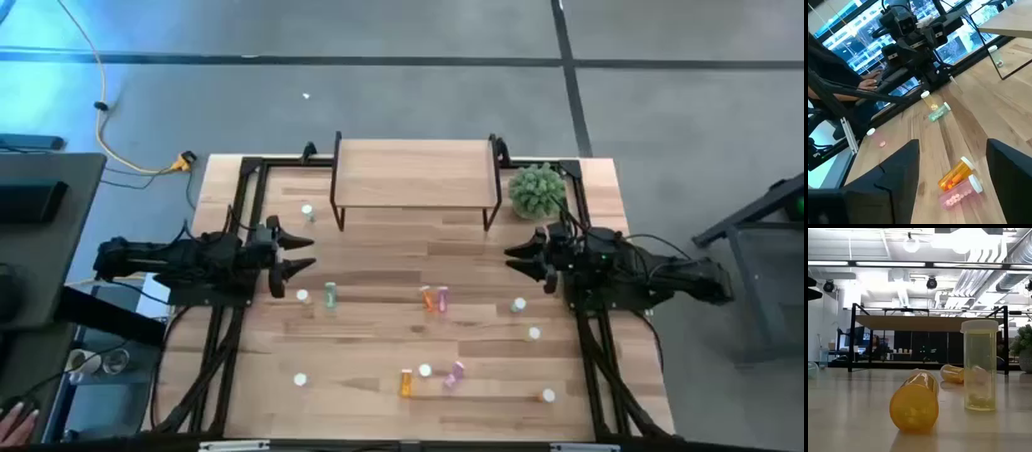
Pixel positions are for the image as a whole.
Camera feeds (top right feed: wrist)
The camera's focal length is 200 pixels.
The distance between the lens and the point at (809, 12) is 3454 mm.
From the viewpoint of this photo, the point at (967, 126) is 432 mm away.
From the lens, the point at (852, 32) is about 3560 mm away.
